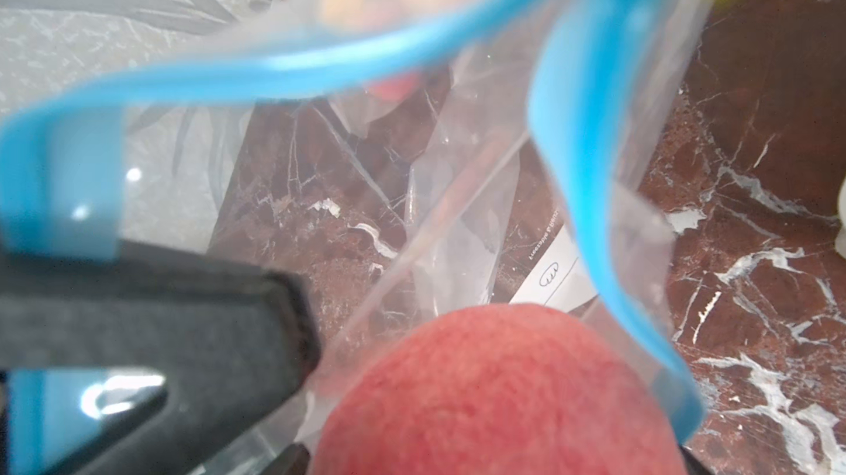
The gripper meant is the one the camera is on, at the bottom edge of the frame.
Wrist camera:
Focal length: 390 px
### Before approaching the peach, how far must I move horizontally and vertically to be lined up?
1. 0.3 cm right, 3.0 cm up
2. 0.3 cm right, 3.0 cm down
1. 0.3 cm right, 3.0 cm up

### How far is the peach from me, looking through this camera?
1. 4.2 cm
2. 1.8 cm
3. 2.7 cm
4. 6.5 cm
4. 6.5 cm

